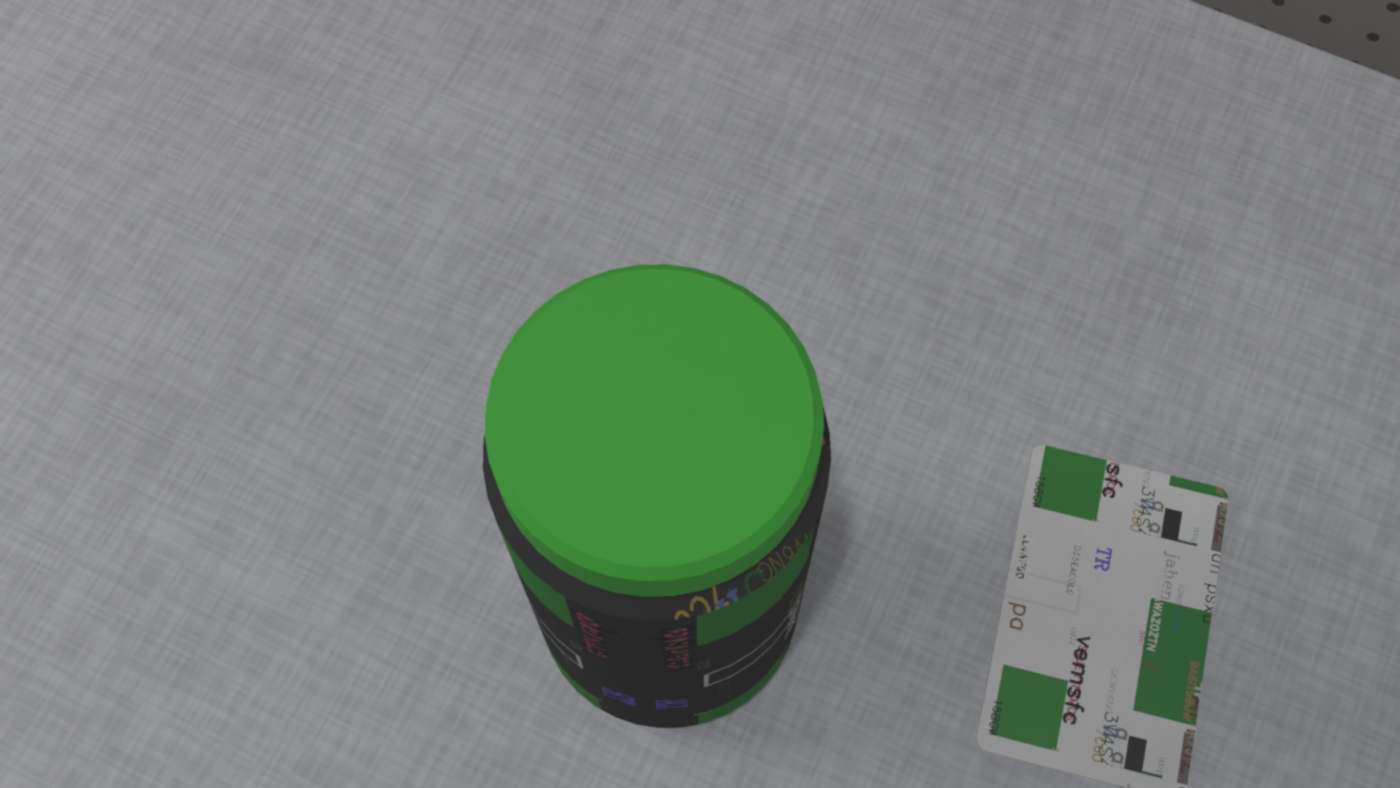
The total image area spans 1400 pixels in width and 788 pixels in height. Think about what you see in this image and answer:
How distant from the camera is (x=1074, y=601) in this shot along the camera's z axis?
41.9 centimetres

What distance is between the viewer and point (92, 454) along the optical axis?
1.430ft

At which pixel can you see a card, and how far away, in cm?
(1105, 621), 41.7 cm

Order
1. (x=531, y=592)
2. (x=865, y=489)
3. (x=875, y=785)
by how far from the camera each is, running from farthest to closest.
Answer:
1. (x=865, y=489)
2. (x=875, y=785)
3. (x=531, y=592)

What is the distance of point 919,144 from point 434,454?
0.17 meters

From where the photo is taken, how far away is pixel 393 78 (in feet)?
1.58

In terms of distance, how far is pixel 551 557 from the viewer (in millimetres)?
287

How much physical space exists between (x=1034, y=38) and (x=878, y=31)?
0.157 feet

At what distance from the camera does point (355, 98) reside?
0.48 metres

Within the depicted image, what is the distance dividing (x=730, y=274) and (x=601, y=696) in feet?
0.44

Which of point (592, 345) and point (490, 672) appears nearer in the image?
point (592, 345)

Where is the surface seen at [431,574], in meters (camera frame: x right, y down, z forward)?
(-0.072, 0.048, 0.423)

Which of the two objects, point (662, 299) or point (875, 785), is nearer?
point (662, 299)

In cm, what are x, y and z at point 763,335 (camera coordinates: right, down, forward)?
(1.2, -1.1, 29.4)

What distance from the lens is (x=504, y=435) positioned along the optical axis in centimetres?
28.7

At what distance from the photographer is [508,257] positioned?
0.46 metres

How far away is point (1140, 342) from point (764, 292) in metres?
0.11

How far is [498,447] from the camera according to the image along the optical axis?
0.29 m
